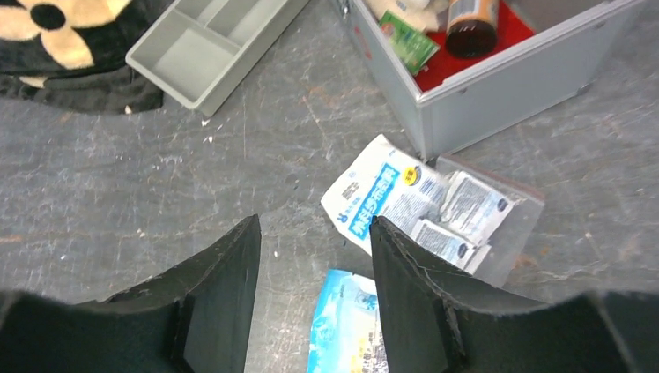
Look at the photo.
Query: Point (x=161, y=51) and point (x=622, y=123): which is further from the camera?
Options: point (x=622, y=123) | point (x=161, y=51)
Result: point (x=161, y=51)
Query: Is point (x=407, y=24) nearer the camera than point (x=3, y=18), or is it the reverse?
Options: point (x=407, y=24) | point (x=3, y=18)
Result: point (x=407, y=24)
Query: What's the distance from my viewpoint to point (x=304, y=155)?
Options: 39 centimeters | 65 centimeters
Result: 39 centimeters
